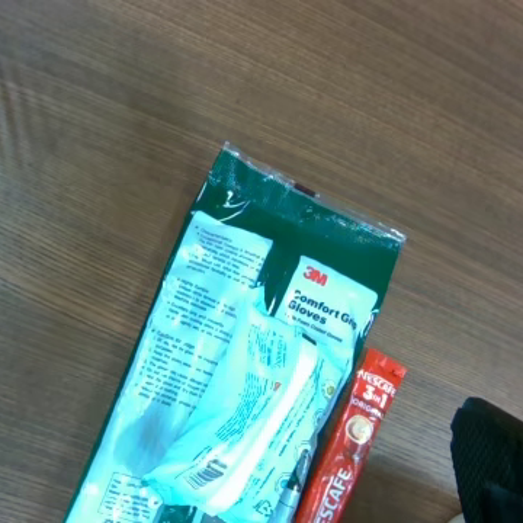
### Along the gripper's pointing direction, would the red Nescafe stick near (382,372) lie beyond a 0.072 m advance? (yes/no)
yes

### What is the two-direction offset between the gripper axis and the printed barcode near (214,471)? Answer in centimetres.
In the gripper's own frame, pointing the fingers straight at the printed barcode near (214,471) calls for a shift of 0.4 cm to the right and 13.0 cm down.

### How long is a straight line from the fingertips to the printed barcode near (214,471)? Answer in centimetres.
It's 16.3 cm.

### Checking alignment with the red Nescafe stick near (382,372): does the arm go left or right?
My answer: right.

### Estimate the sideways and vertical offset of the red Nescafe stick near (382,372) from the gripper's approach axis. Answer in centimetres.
Shift 11.4 cm to the right and 12.6 cm down.

